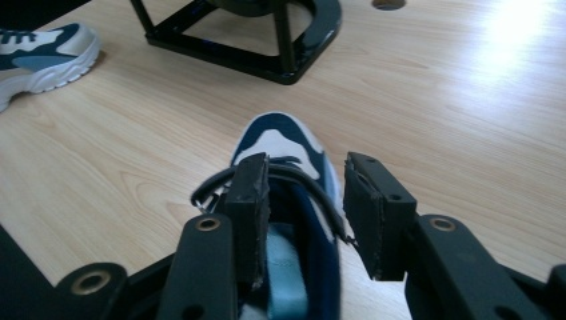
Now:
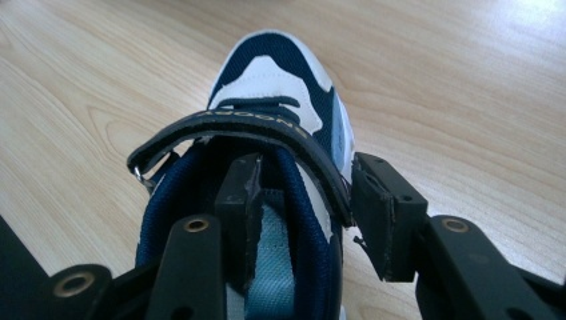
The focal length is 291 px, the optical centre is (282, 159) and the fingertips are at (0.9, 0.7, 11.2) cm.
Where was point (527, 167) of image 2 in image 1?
[474, 206]
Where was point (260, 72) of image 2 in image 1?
[270, 140]
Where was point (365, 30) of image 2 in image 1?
[343, 110]
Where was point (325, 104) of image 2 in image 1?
[319, 162]
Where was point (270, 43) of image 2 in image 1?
[275, 120]
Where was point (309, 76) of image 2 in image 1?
[305, 143]
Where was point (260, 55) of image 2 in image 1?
[269, 128]
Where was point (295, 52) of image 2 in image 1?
[294, 126]
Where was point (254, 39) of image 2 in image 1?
[263, 117]
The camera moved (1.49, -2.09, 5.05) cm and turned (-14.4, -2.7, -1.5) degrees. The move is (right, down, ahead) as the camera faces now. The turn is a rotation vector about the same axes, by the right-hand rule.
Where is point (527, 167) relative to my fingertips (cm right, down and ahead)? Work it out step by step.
Match in image 1: (474, 206)
Lens distortion: small
With the camera's turn undone = (474, 206) rotated by (14.4, 2.7, 1.5) degrees = (492, 138)
Shift in x = 492 - 527 = -35 px
Pixels from centre = 492 - 282 = 210 px
Depth = (focal length × move right - pixels from centre × move ahead) / shift = (291 × 1.49 - 210 × 5.05) / (-35) = (433.59 - 1060.5) / (-35) = -626.91 / (-35) = 17.9 cm
Right of the camera ≈ 15.3 cm
Down from the camera ≈ 0.5 cm
Offset = (right, down, depth) - fingertips = (15.3, 0.5, 17.9) - (0.9, 0.7, 11.2) = (14.4, -0.2, 6.7) cm
Between the fingers? no
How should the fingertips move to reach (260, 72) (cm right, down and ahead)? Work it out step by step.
Match in image 1: (270, 140)
Lens distortion: small
With the camera's turn undone = (270, 140) rotated by (14.4, 2.7, 1.5) degrees = (285, 64)
Shift in x = 285 - 260 = 25 px
Pixels from centre = 285 - 282 = 3 px
Depth = (focal length × move right - pixels from centre × move ahead) / shift = (291 × 1.49 - 3 × 5.05) / 25 = (433.59 - 15.15) / 25 = 418.44 / 25 = 16.7 cm
Right of the camera = (x - centre x) × depth / focal length = (260 - 282) × 16.7 / 291 = -1.3 cm
Down from the camera = (y - centre y) × depth / focal length = (72 - 159) × 16.7 / 291 = -5.0 cm
Offset = (right, down, depth) - fingertips = (-1.3, -5.0, 16.7) - (0.9, 0.7, 11.2) = (-2.2, -5.7, 5.5) cm
Between the fingers? no
